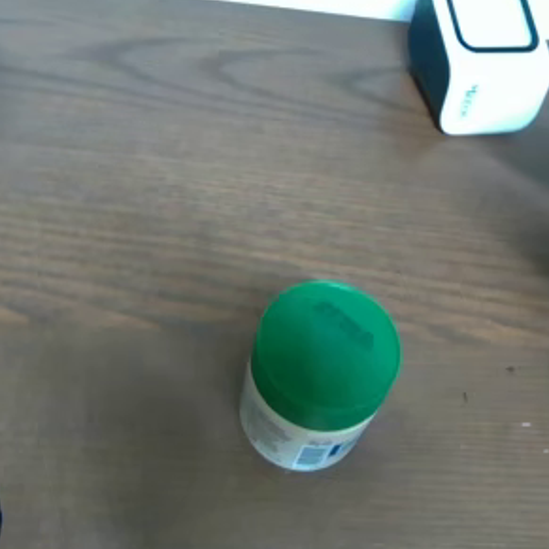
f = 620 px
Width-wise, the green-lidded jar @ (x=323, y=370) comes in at 5.9 cm.
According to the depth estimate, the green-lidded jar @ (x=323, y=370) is 26.5 cm from the camera.
